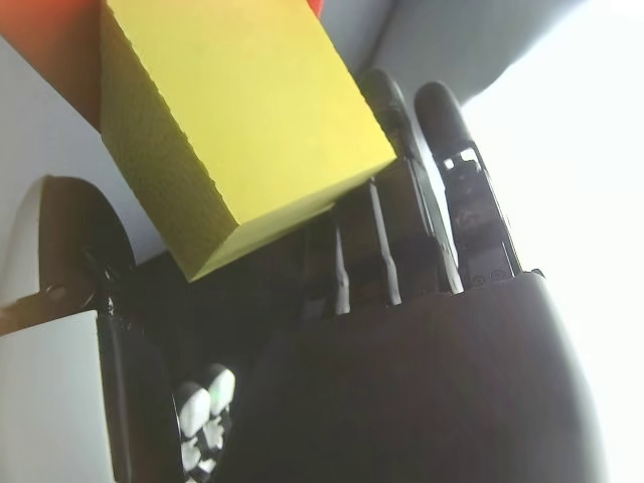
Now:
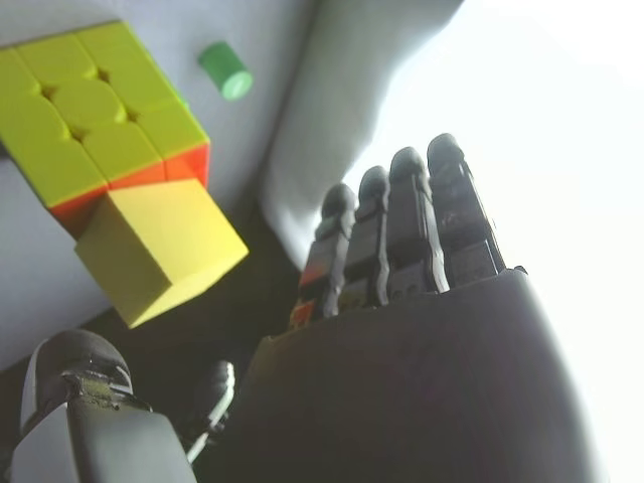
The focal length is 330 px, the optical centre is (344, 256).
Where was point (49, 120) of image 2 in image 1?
out of view
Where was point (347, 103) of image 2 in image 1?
out of view
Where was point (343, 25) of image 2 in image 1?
out of view
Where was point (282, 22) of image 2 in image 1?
out of view
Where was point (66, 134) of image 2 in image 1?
out of view
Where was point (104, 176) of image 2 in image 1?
out of view
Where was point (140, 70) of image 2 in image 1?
out of view
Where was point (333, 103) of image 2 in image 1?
out of view
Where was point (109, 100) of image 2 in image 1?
out of view
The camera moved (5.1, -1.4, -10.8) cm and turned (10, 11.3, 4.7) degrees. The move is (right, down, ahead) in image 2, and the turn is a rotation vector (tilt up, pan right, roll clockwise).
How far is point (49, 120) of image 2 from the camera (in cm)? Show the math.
In image 1: out of view, so can't triangulate
Depth ≈ 18.4 cm
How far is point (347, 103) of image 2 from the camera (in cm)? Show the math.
In image 1: out of view, so can't triangulate
Depth ≈ 35.8 cm
